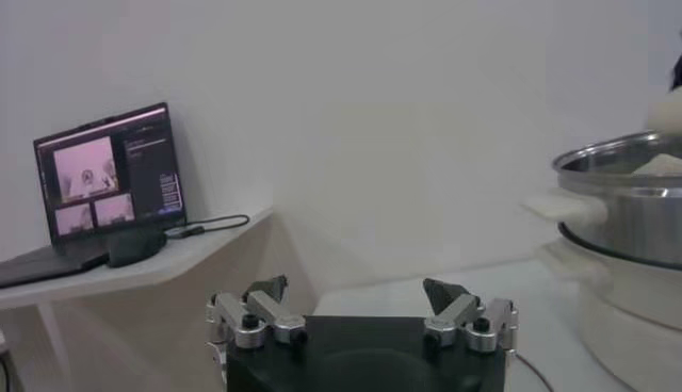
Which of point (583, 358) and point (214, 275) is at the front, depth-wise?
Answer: point (583, 358)
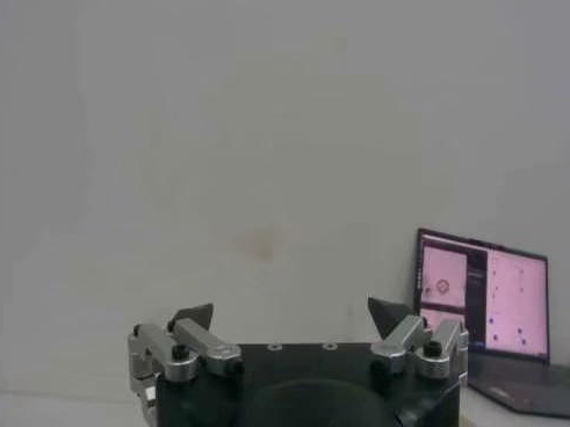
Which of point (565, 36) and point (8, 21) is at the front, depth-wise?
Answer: point (8, 21)
